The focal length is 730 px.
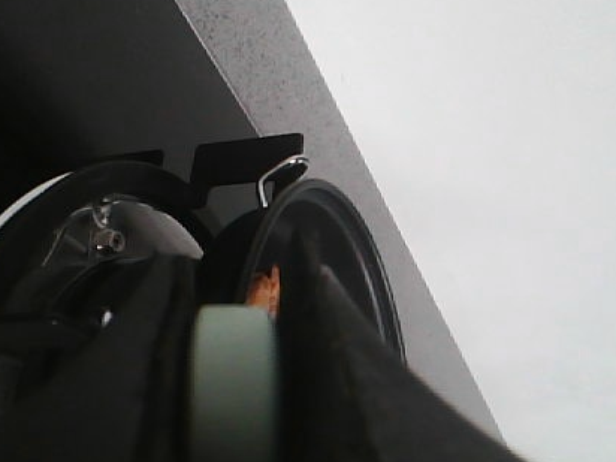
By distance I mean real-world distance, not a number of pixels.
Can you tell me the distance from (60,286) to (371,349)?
152mm

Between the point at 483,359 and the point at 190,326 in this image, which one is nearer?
the point at 190,326

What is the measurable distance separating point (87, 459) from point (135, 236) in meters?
0.216

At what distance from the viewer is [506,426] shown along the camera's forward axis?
0.905 m

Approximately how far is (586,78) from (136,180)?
0.947 feet

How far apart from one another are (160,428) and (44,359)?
5.75 inches

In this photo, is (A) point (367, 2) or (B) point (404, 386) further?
(A) point (367, 2)

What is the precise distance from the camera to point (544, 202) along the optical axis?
1.786 feet

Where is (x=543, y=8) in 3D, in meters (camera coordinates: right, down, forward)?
(0.128, -0.122, 0.403)

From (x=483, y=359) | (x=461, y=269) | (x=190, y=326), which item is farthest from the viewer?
(x=483, y=359)

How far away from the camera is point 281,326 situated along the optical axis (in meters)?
0.114

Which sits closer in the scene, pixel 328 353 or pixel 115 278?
pixel 328 353

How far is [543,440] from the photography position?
2.985 ft

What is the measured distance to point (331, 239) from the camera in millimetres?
284

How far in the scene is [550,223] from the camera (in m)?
0.563

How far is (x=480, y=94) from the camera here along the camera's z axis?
46.7 centimetres

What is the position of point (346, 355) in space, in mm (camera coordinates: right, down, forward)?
(4, 15, 91)

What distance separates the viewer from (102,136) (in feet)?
0.903

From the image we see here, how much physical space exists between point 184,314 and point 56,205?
14.5 cm

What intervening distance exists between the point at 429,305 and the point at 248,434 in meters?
0.593

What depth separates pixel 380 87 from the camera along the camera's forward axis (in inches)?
18.99

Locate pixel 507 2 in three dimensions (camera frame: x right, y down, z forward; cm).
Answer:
(11.0, -12.6, 40.4)

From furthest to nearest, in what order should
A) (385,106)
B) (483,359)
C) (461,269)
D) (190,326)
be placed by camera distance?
(483,359), (461,269), (385,106), (190,326)
